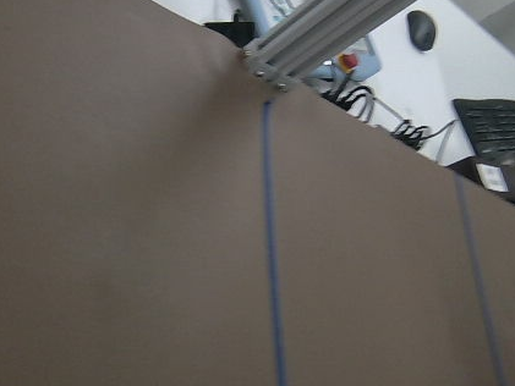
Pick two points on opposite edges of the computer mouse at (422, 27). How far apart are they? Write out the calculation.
True size ≈ 8.8 cm
Opposite edges: (422, 11), (422, 50)
Size in the image = 50 − 11 = 39 px
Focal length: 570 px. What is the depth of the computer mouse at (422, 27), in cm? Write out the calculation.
Depth = focal length × true size ÷ size in the image = 570 × 8.8 ÷ 39 = 128.6 cm
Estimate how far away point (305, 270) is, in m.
0.592
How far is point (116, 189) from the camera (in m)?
0.473
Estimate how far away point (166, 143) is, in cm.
52.6
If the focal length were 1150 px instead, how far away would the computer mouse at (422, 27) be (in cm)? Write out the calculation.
Depth = focal length × true size ÷ size in the image = 1150 × 8.8 ÷ 39 = 259.5 cm
